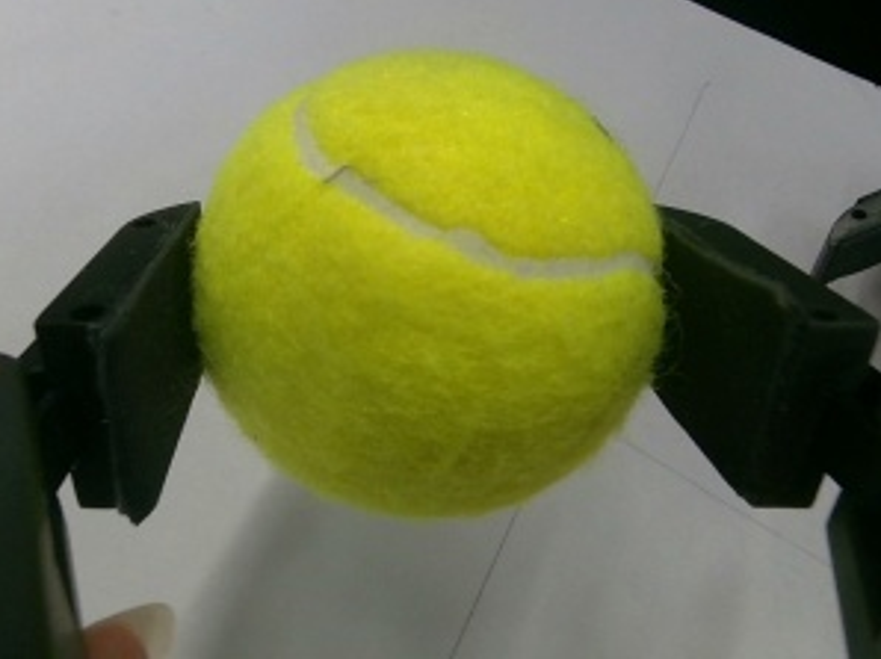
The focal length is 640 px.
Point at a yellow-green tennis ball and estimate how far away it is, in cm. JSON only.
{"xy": [427, 243], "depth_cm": 7.5}
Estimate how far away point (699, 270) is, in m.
0.09
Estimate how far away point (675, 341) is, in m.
0.10
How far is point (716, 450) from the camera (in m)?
0.09
